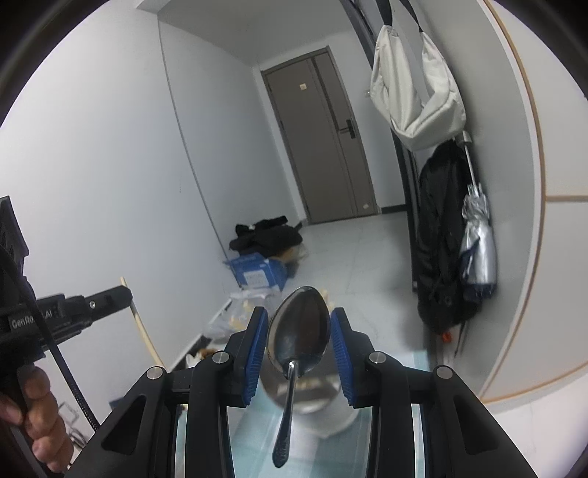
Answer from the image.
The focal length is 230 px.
(1) Tell me: the point at (395,166) or the point at (217,333), which is nearer the camera?
Solution: the point at (217,333)
(2) Taking the metal spoon near (298,336) as the reference, how far behind it is the utensil holder near (312,401) in depth? Roughly is fine.
Solution: about 12 centimetres
(3) Roughly how much farther back than the point at (153,326) is the point at (239,266)? Roughly is fine.
Solution: about 55 centimetres
(4) Compute the depth of the folded silver umbrella near (477,246) in camera coordinates. Roughly is fine.
Solution: about 32 centimetres
(5) Ranking the point at (194,332) and the point at (138,201) by distance from the camera, which comes out farther?
Solution: the point at (194,332)
(6) how far away is the point at (274,159) from the camera in this shot
Roughly is fine.
Solution: about 226 centimetres
(7) How much is the distance from the metal spoon near (298,336) to the utensil holder near (312,401)? Roughly is fine.
Solution: about 18 centimetres
